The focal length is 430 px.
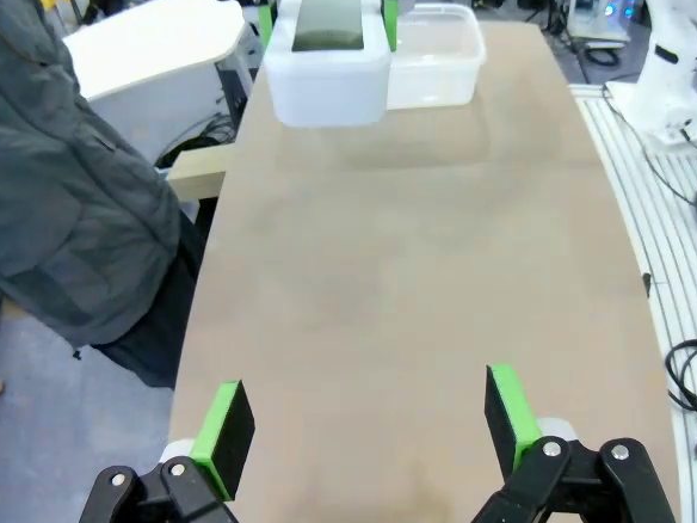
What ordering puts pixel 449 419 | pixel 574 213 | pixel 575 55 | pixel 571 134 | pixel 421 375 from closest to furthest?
pixel 449 419, pixel 421 375, pixel 574 213, pixel 571 134, pixel 575 55

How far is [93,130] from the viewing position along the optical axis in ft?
1.84

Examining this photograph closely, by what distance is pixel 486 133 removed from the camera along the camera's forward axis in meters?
0.64

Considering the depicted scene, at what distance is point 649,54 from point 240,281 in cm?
87.8

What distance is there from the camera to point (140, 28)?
3.703 ft

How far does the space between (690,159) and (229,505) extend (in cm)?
104.1

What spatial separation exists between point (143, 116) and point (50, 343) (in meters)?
1.51

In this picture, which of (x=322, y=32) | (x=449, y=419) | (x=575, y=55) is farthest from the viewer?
(x=575, y=55)

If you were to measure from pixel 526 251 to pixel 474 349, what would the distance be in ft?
0.49

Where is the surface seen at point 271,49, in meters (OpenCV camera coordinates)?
(-0.044, -0.120, 0.223)

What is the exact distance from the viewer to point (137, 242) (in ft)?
2.08

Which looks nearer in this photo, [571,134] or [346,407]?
[346,407]

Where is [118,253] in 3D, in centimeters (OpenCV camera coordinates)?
(-35.7, -1.2, 60.9)

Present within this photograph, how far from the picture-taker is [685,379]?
1.663 feet

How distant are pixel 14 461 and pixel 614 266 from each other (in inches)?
91.31

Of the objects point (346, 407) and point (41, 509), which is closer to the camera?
point (346, 407)

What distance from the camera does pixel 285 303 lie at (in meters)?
0.54

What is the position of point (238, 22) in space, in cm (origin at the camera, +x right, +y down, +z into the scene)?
(-29.2, -62.3, 98.9)

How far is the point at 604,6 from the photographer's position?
79.75 inches

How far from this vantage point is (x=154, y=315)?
0.72 metres

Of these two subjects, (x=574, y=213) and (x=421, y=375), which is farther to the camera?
(x=574, y=213)

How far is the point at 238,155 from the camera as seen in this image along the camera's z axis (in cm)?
69.6

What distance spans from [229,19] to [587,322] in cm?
109.3
